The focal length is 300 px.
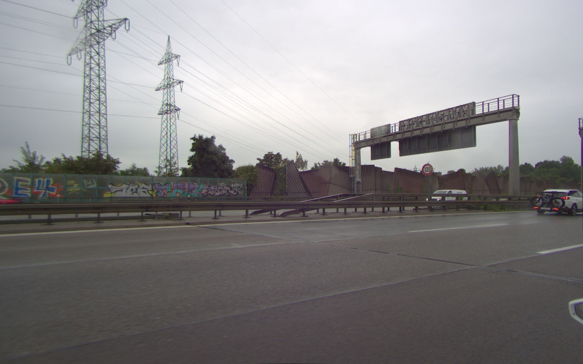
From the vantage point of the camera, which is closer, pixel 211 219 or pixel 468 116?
pixel 211 219

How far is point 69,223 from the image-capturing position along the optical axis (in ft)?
30.7

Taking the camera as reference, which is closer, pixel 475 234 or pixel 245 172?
pixel 475 234

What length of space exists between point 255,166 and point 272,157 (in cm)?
723

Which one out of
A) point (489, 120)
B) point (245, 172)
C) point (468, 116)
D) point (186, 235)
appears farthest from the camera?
point (245, 172)

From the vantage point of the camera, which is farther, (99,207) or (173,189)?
(173,189)

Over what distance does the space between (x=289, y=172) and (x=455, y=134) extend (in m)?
18.9

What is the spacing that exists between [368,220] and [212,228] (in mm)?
6289

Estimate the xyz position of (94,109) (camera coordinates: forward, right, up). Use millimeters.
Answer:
(46380, -30909, 11146)

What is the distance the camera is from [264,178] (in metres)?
36.5

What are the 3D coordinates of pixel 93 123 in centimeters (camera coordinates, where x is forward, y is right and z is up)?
(4619, -3086, 906)

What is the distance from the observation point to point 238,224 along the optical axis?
34.4ft

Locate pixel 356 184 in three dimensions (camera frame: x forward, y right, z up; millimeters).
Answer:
(41430, 8669, -78)

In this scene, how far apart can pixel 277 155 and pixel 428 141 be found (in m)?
20.4

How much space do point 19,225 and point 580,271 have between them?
1352cm

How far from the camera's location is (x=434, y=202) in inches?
720

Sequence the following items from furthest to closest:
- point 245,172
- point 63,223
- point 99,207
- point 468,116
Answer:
1. point 245,172
2. point 468,116
3. point 99,207
4. point 63,223

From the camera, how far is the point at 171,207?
1110 centimetres

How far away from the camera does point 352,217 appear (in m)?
13.5

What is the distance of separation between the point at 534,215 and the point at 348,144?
2654 centimetres

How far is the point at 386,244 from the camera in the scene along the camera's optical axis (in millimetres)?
7212

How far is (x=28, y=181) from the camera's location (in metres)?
24.7

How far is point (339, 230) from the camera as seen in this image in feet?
30.3
